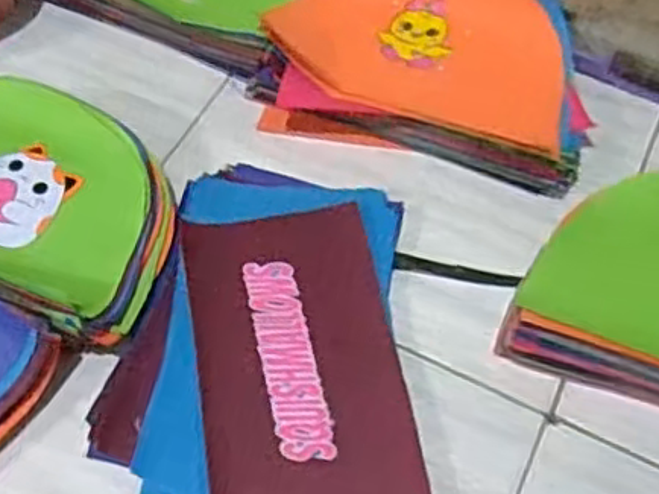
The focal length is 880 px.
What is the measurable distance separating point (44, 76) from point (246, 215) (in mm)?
270

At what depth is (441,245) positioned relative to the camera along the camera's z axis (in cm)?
83.9

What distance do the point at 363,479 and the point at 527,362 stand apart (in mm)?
180

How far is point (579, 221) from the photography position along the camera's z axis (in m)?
0.793

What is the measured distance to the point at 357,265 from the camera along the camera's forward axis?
783mm

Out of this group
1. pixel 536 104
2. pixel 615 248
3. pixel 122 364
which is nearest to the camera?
pixel 122 364

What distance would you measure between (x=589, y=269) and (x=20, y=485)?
1.616 feet

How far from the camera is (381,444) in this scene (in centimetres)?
68.7

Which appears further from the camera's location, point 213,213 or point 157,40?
point 157,40

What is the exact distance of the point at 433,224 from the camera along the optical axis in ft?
2.785

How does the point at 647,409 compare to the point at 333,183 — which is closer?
the point at 647,409

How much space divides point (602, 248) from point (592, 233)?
15 millimetres

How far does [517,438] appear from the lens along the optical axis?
71.9 cm

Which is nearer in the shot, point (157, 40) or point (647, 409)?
point (647, 409)

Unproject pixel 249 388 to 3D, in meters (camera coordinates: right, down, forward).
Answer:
(-0.064, 0.112, 0.695)

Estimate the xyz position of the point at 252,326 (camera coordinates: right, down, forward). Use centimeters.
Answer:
(-6.5, 6.6, 72.8)

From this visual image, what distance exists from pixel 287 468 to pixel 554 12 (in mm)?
535

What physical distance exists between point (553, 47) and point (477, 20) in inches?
3.15

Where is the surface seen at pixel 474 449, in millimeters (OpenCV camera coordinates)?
(110, 158, 709)

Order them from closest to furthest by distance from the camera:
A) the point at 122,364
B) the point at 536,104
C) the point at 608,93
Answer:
the point at 122,364 → the point at 536,104 → the point at 608,93

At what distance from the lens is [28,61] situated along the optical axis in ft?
2.861

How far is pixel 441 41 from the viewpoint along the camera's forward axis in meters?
0.912

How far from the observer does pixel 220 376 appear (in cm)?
69.7
